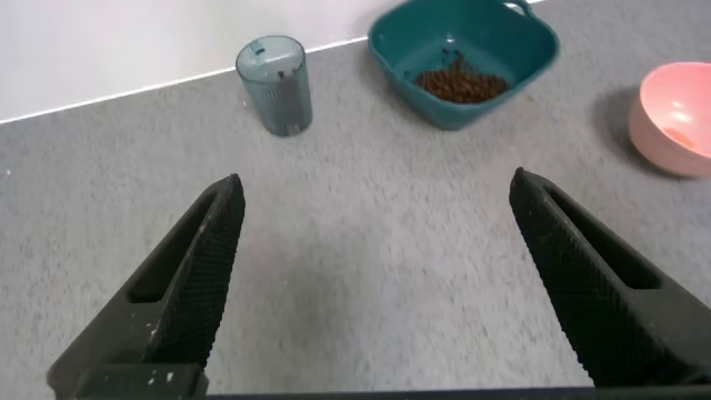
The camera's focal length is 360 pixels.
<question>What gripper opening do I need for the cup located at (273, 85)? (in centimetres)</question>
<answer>About 8 centimetres.</answer>
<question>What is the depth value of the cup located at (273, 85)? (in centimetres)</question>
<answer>About 41 centimetres.</answer>
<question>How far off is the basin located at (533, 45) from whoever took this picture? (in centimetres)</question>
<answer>About 47 centimetres.</answer>
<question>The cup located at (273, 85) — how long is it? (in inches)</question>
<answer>About 5 inches.</answer>
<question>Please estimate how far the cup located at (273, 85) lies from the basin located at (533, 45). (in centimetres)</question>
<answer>About 35 centimetres.</answer>
